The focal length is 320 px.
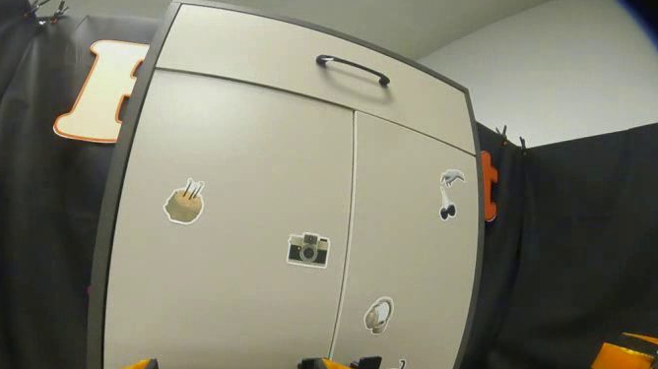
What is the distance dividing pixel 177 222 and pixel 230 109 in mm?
171

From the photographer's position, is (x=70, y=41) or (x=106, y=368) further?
(x=70, y=41)

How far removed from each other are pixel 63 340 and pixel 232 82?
0.699 meters

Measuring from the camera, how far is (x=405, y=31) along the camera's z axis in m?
2.109

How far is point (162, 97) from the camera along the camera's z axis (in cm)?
32.8

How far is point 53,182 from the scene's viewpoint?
48.9cm

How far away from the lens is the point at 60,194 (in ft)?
1.625

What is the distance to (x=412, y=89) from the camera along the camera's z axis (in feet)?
1.806

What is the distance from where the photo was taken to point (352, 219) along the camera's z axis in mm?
403

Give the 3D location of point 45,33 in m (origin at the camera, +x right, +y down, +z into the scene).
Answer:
(-0.754, -0.567, 0.542)

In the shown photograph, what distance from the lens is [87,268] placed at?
0.498 metres

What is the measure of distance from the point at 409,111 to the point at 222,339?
482mm

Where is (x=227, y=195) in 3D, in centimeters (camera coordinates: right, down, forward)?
(-11.2, 1.3, 33.4)

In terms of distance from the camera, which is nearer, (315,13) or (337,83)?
(337,83)

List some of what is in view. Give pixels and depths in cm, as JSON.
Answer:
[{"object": "grey shoe cabinet", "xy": [289, 260], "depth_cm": 34.8}, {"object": "dark handle", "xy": [358, 66], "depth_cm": 47.7}]

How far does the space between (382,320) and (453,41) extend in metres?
2.569

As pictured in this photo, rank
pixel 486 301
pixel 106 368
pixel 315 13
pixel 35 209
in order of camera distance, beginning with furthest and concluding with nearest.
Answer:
pixel 315 13 → pixel 486 301 → pixel 35 209 → pixel 106 368

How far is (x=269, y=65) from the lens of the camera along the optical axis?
0.421 metres
